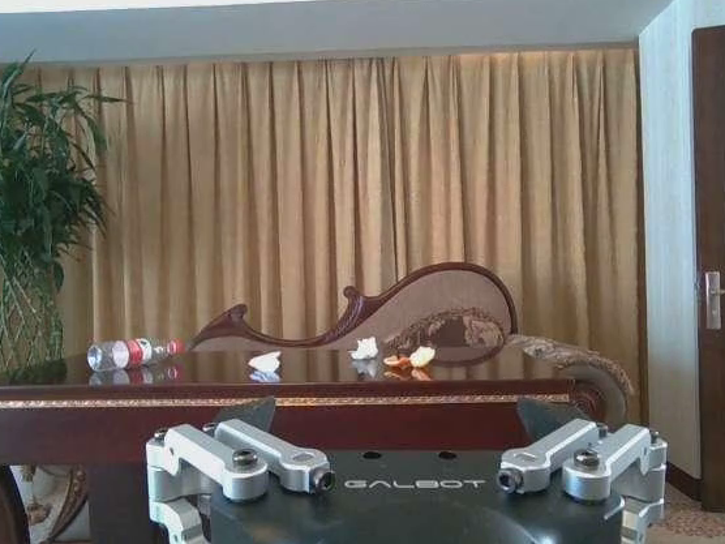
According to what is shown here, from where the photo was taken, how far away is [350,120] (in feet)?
10.142

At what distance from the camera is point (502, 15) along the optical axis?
2.482 meters

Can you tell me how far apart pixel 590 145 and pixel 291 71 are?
186.4 cm

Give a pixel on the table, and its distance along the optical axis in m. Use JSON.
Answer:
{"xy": [287, 397], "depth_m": 0.934}

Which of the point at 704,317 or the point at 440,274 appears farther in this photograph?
the point at 440,274

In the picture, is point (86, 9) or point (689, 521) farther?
point (86, 9)

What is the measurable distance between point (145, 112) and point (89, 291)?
3.777 feet

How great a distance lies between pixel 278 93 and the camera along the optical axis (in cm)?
313.8

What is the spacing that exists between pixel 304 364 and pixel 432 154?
7.457ft

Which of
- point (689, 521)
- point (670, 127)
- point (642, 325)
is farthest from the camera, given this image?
point (642, 325)

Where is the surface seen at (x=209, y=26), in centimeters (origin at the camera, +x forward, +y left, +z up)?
(256.8, 75.8, 121.6)

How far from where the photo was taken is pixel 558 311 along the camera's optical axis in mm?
3043

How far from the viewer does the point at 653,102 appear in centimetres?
250.7

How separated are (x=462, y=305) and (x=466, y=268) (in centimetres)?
20.2

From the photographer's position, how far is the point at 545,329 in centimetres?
303.1

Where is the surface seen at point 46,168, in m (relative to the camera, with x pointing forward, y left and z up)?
(2.395, 1.468, 0.478)

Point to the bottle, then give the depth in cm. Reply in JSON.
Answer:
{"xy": [131, 354], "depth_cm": 112.1}

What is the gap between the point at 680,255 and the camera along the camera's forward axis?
2.288m

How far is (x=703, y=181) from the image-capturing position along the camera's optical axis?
2084mm
